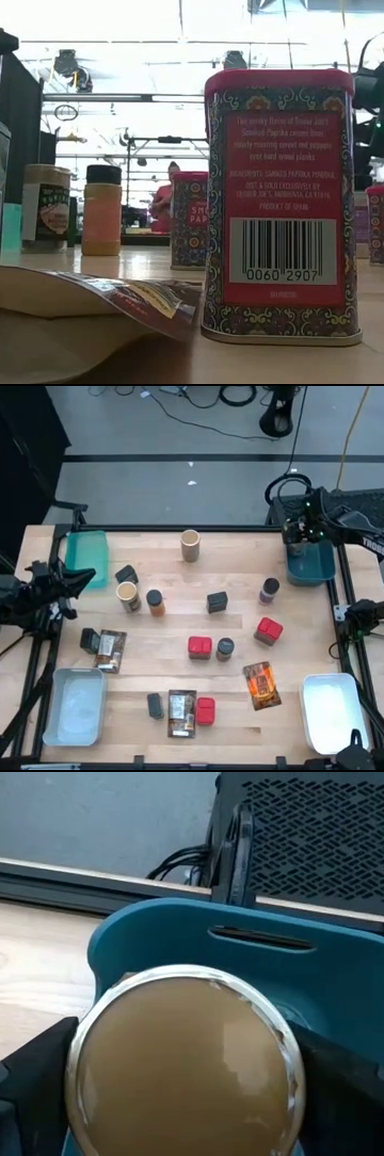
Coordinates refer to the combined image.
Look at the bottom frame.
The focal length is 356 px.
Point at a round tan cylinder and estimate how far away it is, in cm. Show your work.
Pixel: (184, 1068)
Edges: (66, 1065), (303, 1065)
Size in pixels = 303 - 66 = 237 px
Real size: about 5.5 cm
Distance from the camera = focal length * real size / size in pixels = 356 * 5.5 / 237 = 8.3 cm
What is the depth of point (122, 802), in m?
1.16
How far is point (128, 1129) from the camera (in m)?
0.08
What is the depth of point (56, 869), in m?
0.22
